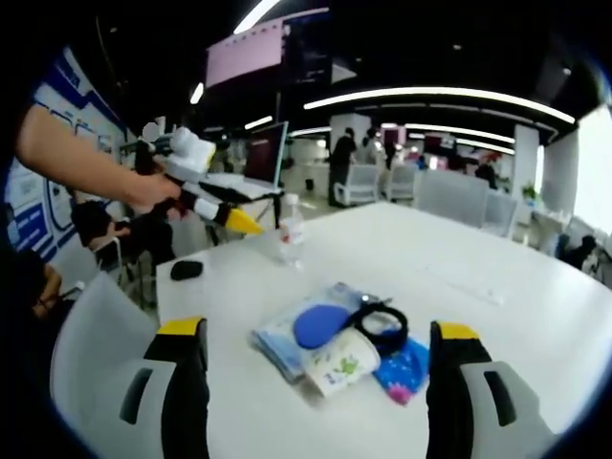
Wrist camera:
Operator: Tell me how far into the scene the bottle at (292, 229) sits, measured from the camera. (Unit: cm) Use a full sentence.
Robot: Along the camera's viewing axis, the bottle at (292, 229) is 47.1 centimetres out.
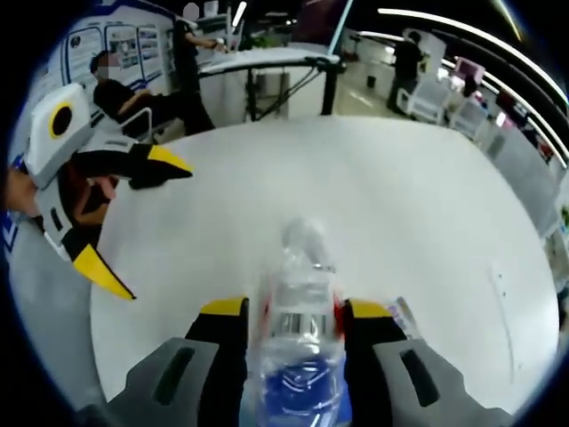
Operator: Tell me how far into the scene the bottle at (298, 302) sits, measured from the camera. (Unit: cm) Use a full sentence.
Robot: Along the camera's viewing axis, the bottle at (298, 302) is 10.2 centimetres out.
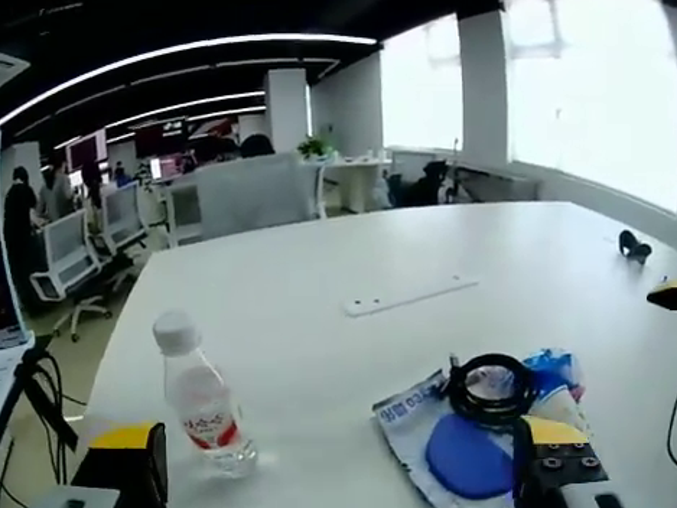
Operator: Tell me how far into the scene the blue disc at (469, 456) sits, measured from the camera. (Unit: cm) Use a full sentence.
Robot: Along the camera's viewing axis, the blue disc at (469, 456) is 22.8 centimetres out.
